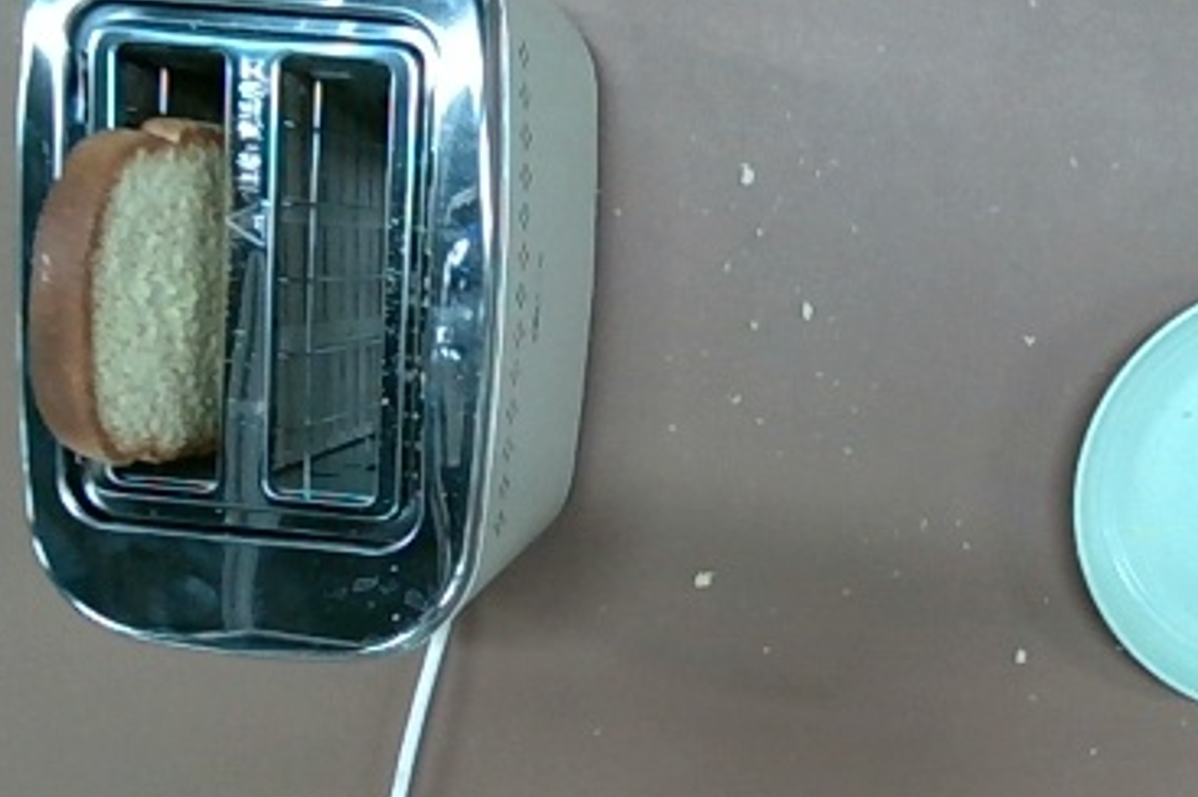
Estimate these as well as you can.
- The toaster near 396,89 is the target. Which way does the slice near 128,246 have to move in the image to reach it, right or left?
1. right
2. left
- 1
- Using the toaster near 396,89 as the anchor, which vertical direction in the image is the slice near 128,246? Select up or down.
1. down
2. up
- 1
